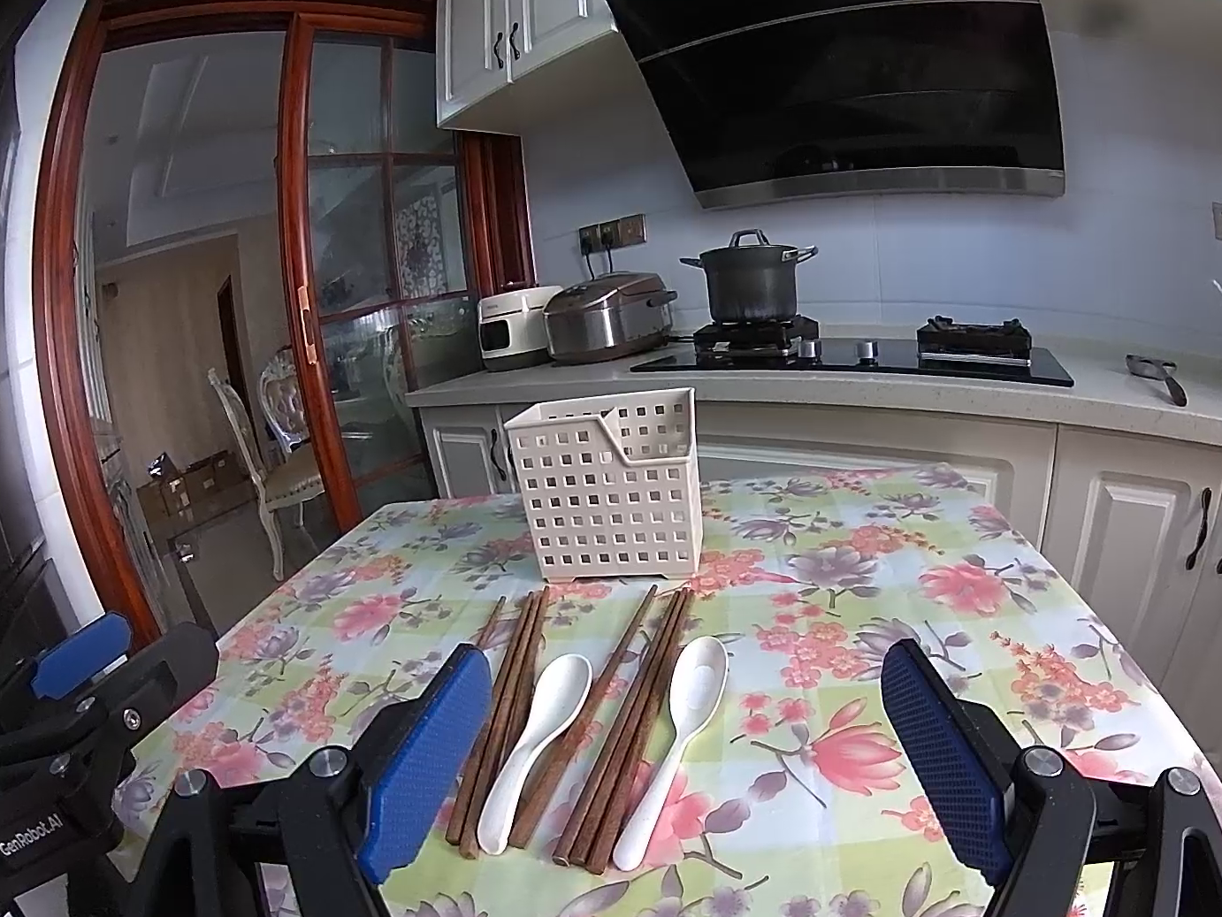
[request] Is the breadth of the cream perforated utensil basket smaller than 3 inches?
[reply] no
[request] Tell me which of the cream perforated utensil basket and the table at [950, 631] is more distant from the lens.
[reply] the cream perforated utensil basket
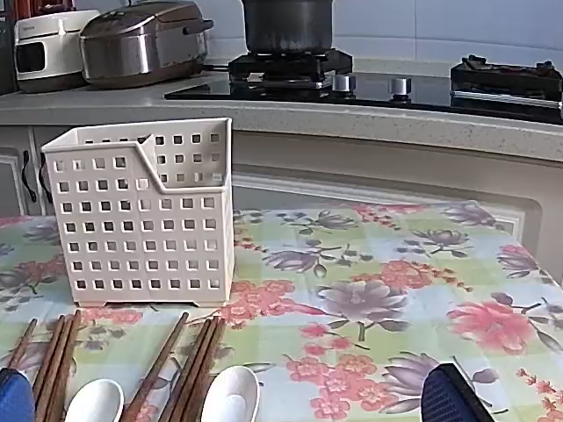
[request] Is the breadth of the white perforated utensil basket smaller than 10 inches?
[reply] yes
